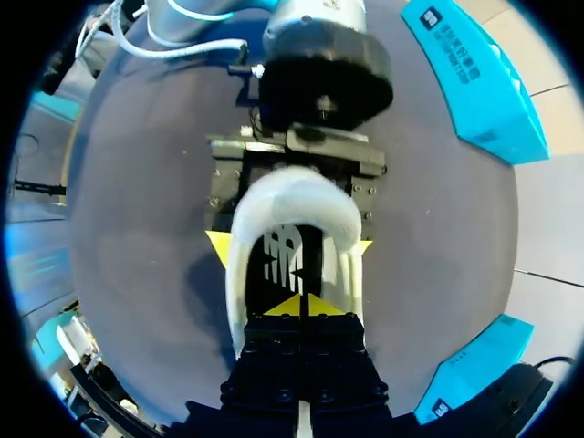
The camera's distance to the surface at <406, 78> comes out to 19.1 cm.
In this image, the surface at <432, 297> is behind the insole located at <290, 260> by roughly 7.0 cm.
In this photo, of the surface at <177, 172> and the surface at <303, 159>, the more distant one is the surface at <177, 172>.
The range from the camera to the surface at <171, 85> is 14.3 cm.
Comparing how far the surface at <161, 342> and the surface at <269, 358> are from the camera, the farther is the surface at <161, 342>.
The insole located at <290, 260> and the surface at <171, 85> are 24.8 cm apart.
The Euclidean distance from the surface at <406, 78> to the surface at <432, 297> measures 31.5 cm.
